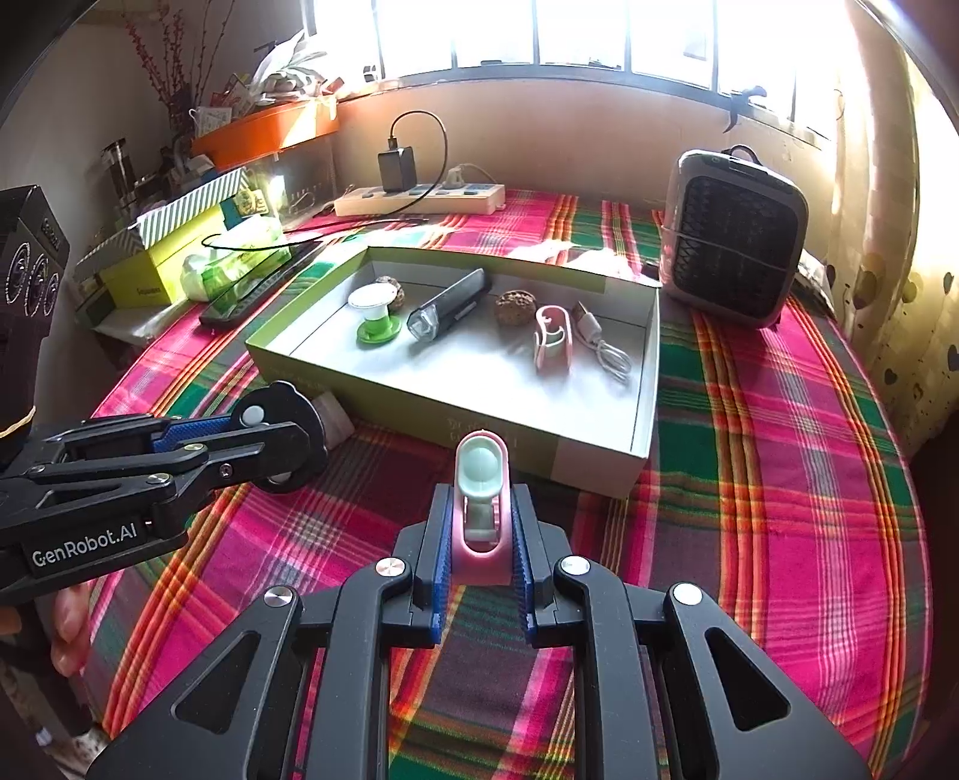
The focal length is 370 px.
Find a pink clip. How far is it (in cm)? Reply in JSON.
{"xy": [484, 559], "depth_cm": 9.8}
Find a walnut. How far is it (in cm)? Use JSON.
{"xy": [517, 304], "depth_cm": 23.5}
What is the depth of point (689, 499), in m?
0.16
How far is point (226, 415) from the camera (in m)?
0.13
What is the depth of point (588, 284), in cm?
24.4
